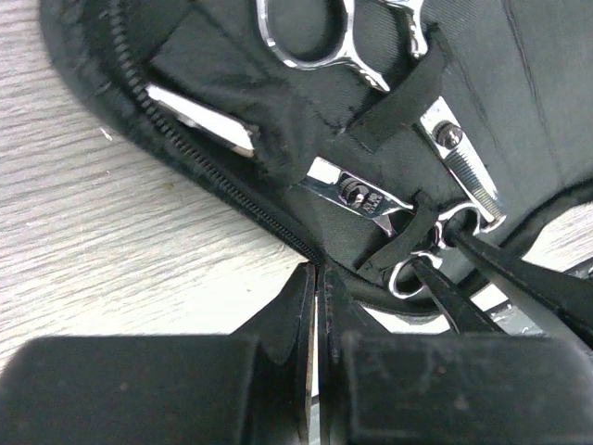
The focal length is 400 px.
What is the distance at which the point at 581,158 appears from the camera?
19.4 cm

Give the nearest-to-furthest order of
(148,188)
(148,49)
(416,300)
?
(148,49), (148,188), (416,300)

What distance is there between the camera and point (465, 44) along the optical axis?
0.13m

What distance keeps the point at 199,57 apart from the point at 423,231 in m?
0.11

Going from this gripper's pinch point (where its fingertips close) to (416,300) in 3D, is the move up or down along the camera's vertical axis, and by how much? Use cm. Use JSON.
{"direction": "down", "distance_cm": 2.0}

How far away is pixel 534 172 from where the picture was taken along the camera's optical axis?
0.605 ft

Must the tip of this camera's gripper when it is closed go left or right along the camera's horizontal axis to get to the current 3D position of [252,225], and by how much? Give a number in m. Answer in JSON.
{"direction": "left", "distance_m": 0.021}

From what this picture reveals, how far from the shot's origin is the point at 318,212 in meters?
0.14

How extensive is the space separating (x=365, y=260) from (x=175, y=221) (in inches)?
3.05

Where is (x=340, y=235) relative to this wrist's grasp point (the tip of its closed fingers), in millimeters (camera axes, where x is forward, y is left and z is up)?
(3, -11, 14)

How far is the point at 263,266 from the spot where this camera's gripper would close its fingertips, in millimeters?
20

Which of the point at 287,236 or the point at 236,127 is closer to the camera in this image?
the point at 236,127

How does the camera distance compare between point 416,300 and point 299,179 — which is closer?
point 299,179

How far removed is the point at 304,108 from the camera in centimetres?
12.0

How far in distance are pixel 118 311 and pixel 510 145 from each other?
0.17 m

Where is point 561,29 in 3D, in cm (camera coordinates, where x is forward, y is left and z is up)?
(13.9, -9.6, 7.1)

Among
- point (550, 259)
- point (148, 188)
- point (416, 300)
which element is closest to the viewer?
point (148, 188)

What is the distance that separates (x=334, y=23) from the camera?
0.358 feet

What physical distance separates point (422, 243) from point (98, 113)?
13.0 cm

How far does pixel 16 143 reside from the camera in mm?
101

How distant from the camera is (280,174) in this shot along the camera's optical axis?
0.13m

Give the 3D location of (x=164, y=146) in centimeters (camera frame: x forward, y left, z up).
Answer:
(11.0, 3.5, 2.0)

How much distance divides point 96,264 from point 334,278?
0.07 meters

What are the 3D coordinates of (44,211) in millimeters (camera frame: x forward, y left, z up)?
(112, 68, 3)

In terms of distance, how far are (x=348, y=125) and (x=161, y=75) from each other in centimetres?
5.7

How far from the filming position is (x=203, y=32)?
0.331 ft

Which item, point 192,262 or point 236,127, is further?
point 192,262
